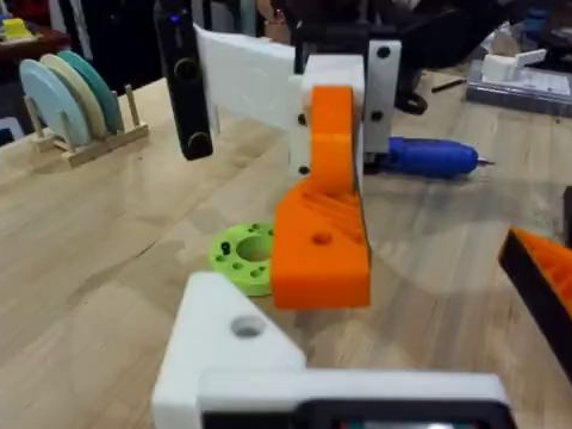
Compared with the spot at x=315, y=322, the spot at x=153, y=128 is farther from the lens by 300 mm.
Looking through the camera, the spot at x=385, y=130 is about 275 mm away.
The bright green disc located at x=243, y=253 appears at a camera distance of 422 mm.
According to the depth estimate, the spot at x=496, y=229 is 478 mm from the camera.
